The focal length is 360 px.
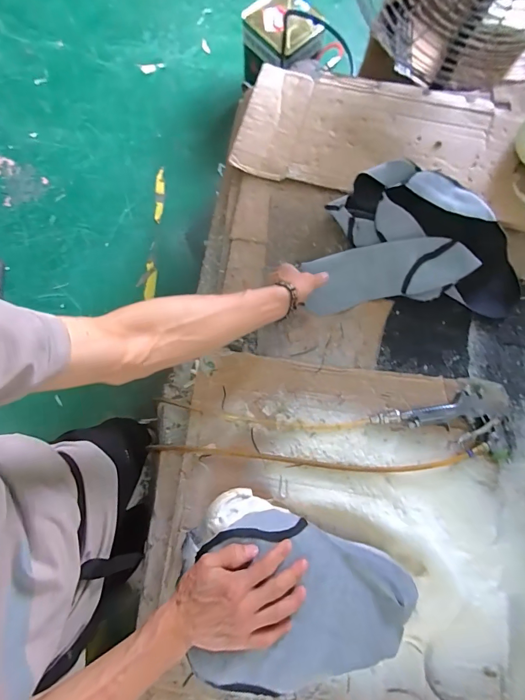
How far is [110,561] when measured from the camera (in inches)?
18.89

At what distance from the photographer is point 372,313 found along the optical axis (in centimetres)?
68.2

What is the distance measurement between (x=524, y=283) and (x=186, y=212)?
1.269 m

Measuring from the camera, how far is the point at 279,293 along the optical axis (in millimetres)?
531

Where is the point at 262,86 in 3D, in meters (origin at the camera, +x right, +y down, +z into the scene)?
(0.000, -0.547, 0.754)

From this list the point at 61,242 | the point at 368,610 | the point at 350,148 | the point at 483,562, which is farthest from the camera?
the point at 61,242

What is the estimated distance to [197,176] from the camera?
1.558m

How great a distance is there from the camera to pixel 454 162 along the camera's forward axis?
713mm

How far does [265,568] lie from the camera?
1.467 feet

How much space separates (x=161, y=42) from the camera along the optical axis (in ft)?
5.800

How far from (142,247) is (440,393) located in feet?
4.341

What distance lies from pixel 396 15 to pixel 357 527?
1.072 m

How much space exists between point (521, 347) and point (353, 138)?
0.524 metres

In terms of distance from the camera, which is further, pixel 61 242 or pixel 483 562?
pixel 61 242

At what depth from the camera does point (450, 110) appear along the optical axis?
745 mm

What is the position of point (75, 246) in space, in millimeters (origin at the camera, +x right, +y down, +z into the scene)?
(-787, -434, 1528)

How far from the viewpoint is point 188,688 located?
1.844ft

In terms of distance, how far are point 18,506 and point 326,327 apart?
20.81 inches

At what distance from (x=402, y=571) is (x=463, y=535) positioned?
146 millimetres

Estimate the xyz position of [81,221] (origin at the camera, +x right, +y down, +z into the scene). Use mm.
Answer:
(-767, -544, 1542)

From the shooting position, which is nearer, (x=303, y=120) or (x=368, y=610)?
(x=368, y=610)

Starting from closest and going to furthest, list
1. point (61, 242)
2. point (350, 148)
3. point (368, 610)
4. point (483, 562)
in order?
point (368, 610)
point (483, 562)
point (350, 148)
point (61, 242)

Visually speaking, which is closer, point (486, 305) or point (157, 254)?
point (486, 305)
